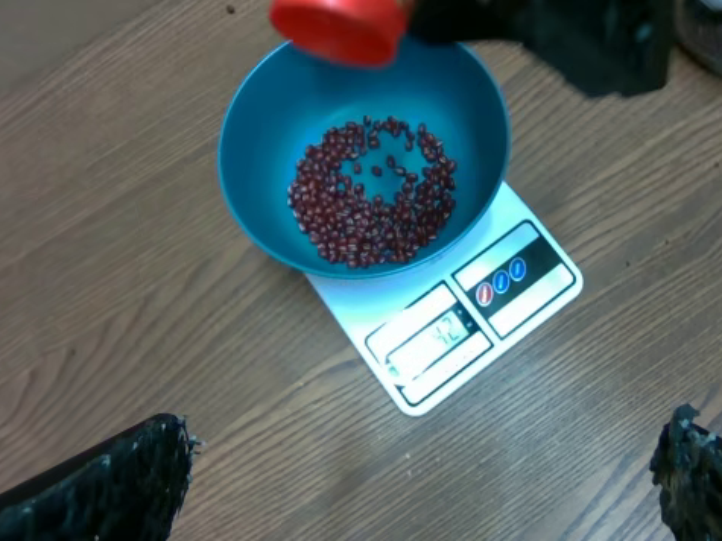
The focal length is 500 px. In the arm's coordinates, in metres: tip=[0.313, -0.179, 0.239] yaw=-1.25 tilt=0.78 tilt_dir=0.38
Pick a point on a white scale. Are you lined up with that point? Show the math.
White scale: at (432, 319)
Where the gripper would land if lowered vertically: (447, 437)
Gap right in the image ≈ -0.011 m
Gap up in the image ≈ 0.075 m
Image right, in the arm's axes = (cos(yaw), sin(yaw)) = (cos(-1.25), sin(-1.25)) = (0.315, -0.949)
Image up, in the arm's axes = (-sin(yaw), cos(yaw)) = (0.949, 0.315)
Move = gap right × image right + gap up × image up = -0.011 × (0.315, -0.949) + 0.075 × (0.949, 0.315) = (0.068, 0.034) m
Goal = tip + move = (0.313, -0.179) + (0.068, 0.034) = (0.381, -0.145) m
Distance to move = √(0.068² + 0.034²) = 0.076 m
Lined up (within 0.02 m)? 0.076 ≥ 0.02, so no
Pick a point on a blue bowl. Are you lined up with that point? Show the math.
Blue bowl: at (300, 94)
Where the gripper would land if lowered vertically: (447, 437)
Gap right in the image ≈ -0.097 m
Gap up in the image ≈ 0.215 m
Image right, in the arm's axes = (cos(yaw), sin(yaw)) = (cos(-1.25), sin(-1.25)) = (0.315, -0.949)
Image up, in the arm's axes = (-sin(yaw), cos(yaw)) = (0.949, 0.315)
Move = gap right × image right + gap up × image up = -0.097 × (0.315, -0.949) + 0.215 × (0.949, 0.315) = (0.173, 0.160) m
Goal = tip + move = (0.313, -0.179) + (0.173, 0.160) = (0.486, -0.019) m
Distance to move = √(0.173² + 0.160²) = 0.236 m
Lined up (within 0.02 m)? 0.236 ≥ 0.02, so no
